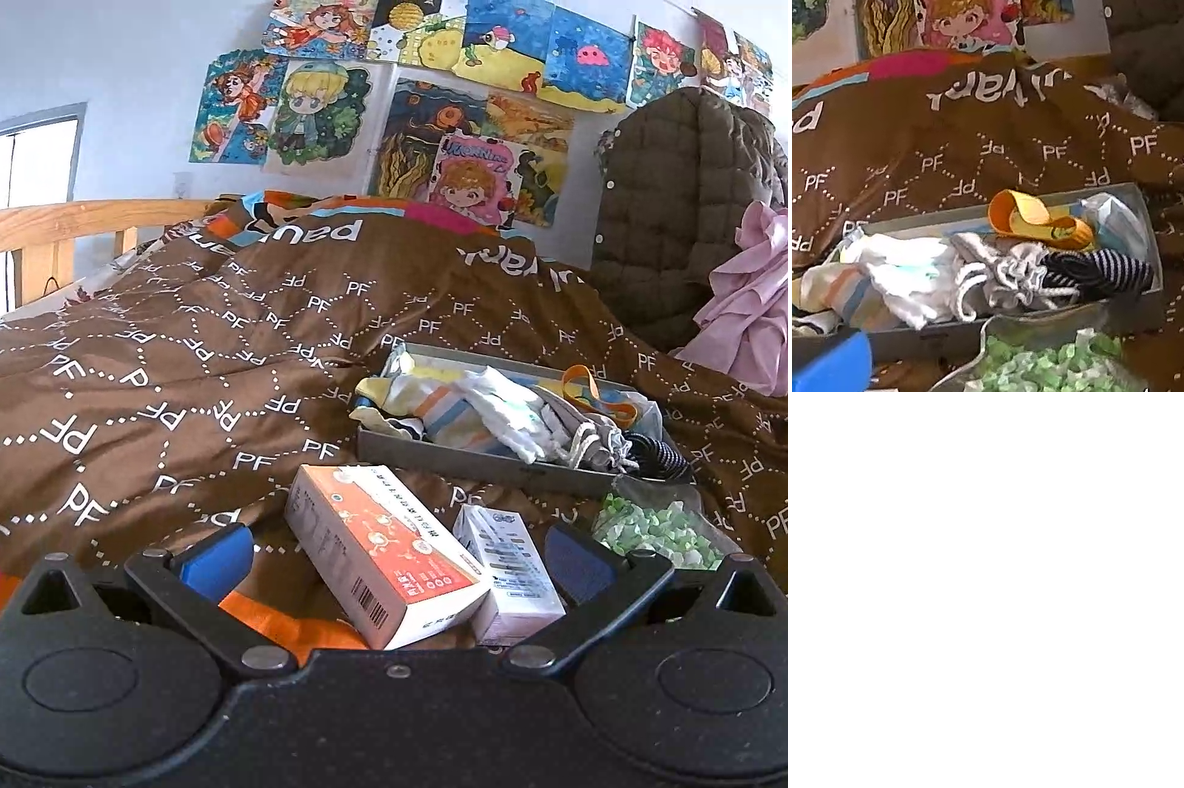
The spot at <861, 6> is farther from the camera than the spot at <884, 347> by 81.9 cm.
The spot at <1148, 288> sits 39.1 cm from the camera.
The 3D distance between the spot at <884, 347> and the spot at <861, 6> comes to 102.7 cm.
